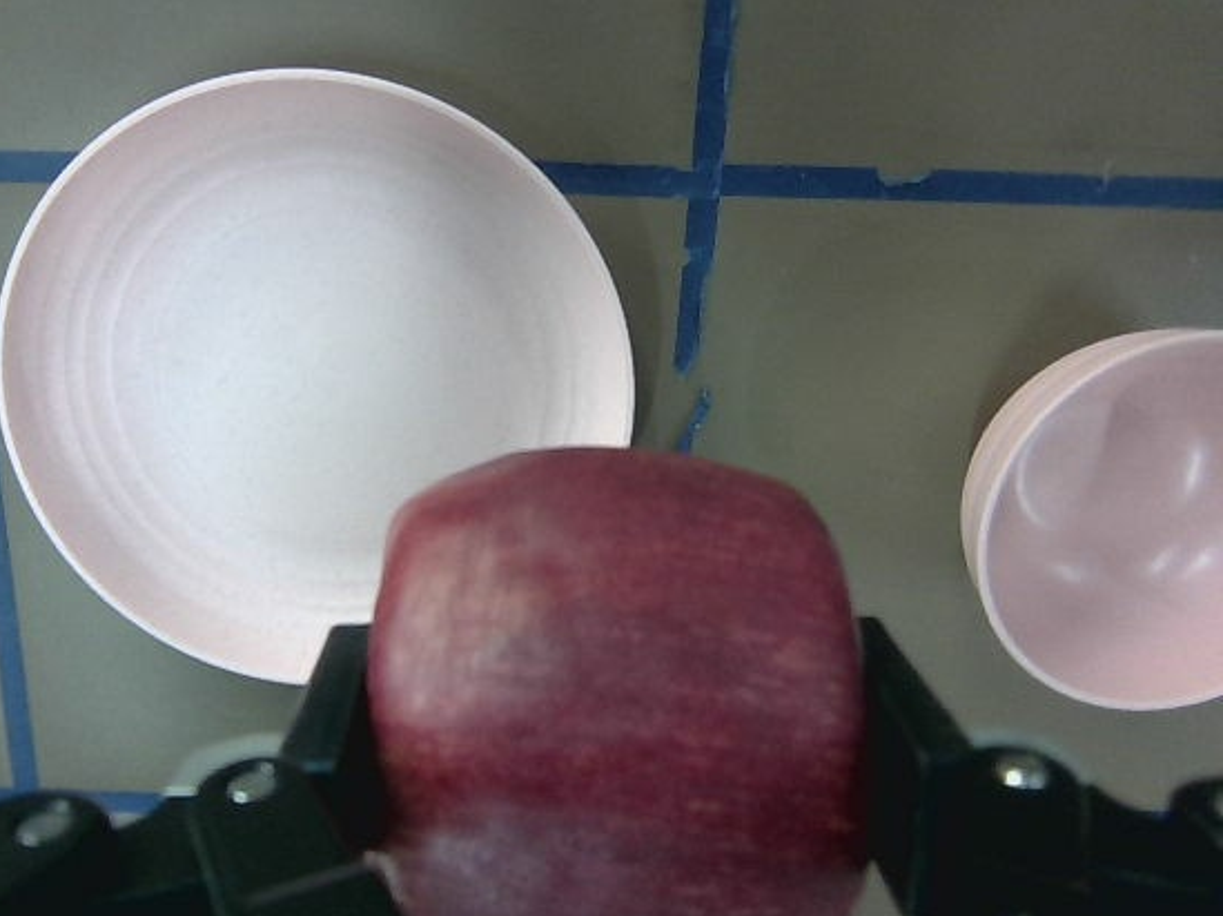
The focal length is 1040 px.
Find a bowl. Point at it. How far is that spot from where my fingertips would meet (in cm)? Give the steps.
Where the fingertips would meet: at (603, 672), depth ≈ 15.9 cm
Bowl: at (299, 295), depth ≈ 33.5 cm
Forward = object depth - fingertip depth = 33.5 - 15.9 = 17.6 cm
Right of the fingertips ≈ -8.5 cm
Down from the fingertips ≈ -7.9 cm
Distance = √(forward² + right² + down²) = √(17.6² + (-8.5)² + (-7.9)²) = 21.1 cm
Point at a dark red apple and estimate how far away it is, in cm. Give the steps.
Location: (615, 669)
Edge pixels: (370, 703), (861, 703)
Size in pixels = 861 - 370 = 491 px
Physical size ≈ 6.1 cm
Depth = focal length · physical size / size in pixels = 1040 · 6.1 / 491 = 12.9 cm
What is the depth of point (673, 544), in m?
0.131
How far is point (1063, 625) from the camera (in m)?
0.346
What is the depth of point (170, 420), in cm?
34.7
